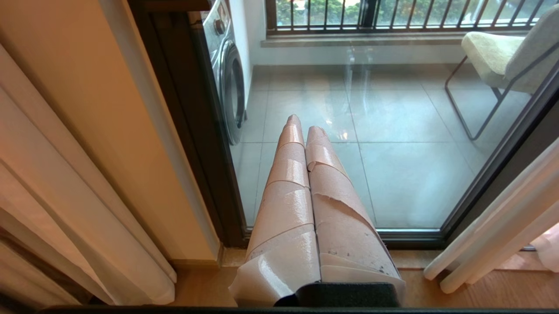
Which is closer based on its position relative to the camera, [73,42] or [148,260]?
[73,42]

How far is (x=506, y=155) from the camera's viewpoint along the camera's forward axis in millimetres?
816

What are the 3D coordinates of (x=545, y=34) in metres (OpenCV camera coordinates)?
(0.568, -0.271, 0.602)

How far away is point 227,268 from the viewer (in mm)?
1191

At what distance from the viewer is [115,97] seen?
22.83 inches

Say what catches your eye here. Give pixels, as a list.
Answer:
- chair (493, 52)

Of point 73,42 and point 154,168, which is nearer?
point 73,42

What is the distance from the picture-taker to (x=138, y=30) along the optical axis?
573 millimetres

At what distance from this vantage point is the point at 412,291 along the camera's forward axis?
1133mm

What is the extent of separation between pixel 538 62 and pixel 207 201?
99.1 centimetres

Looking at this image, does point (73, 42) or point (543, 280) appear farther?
point (543, 280)

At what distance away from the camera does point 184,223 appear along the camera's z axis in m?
0.95

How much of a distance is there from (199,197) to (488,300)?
1179mm

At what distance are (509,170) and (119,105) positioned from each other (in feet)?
3.45

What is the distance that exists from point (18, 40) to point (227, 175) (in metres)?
0.56

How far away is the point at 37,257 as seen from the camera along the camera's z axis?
2.540ft

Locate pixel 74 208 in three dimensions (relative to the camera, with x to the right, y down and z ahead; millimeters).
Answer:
(-468, 107, 651)

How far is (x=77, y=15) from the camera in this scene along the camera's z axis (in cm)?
45.7
